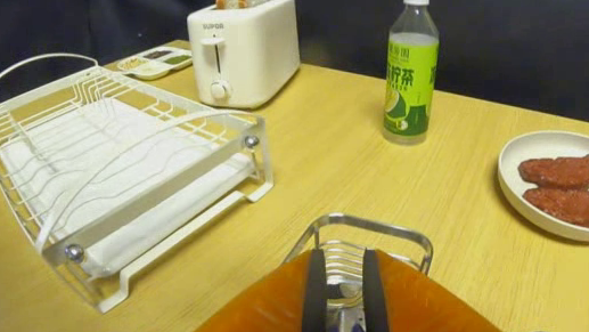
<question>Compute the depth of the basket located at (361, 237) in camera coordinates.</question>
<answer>326 millimetres</answer>
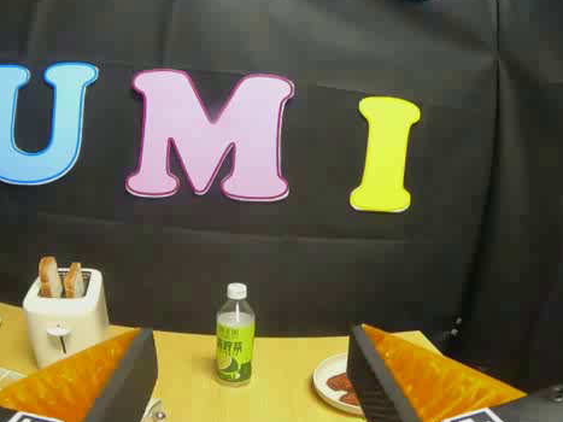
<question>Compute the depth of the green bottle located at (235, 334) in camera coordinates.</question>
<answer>559 millimetres</answer>
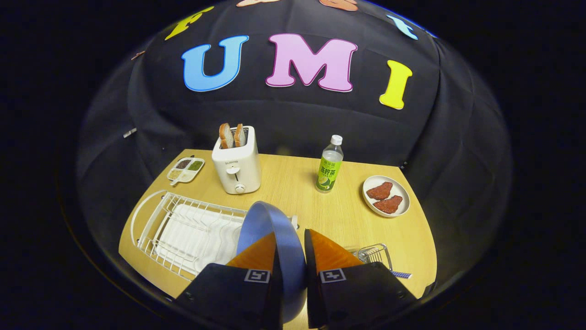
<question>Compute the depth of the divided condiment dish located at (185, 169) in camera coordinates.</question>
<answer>488 millimetres</answer>
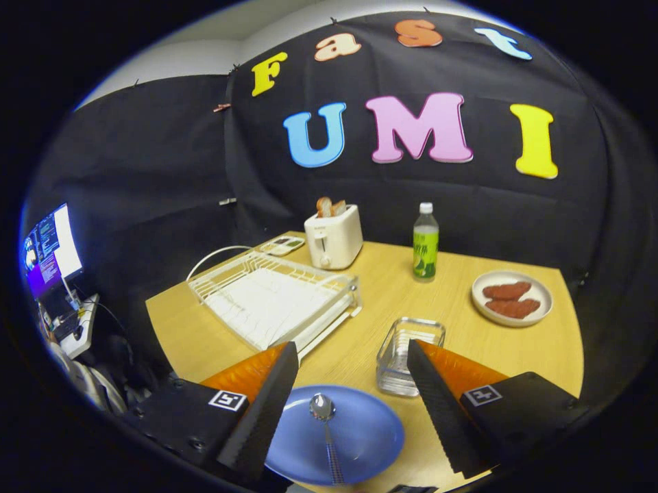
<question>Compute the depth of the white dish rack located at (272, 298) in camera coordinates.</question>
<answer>541 millimetres</answer>
